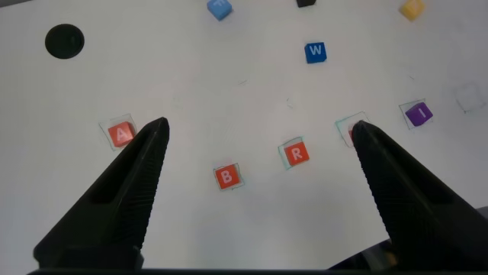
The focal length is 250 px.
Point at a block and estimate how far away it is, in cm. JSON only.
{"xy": [316, 54], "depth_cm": 40.7}
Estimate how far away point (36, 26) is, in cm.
38.7
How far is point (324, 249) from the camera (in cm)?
38.5
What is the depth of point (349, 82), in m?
0.423
